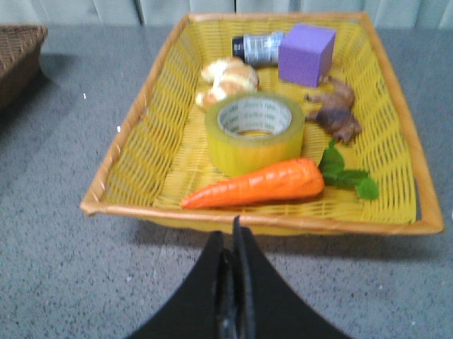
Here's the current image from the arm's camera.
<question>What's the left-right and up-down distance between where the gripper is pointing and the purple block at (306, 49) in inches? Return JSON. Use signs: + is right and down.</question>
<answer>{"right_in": 4.0, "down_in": -1.9}</answer>
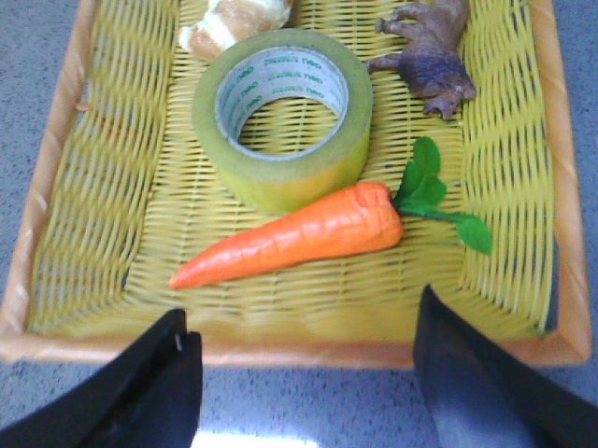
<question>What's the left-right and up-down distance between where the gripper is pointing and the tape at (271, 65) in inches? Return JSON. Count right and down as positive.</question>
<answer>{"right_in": -0.8, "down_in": -2.2}</answer>
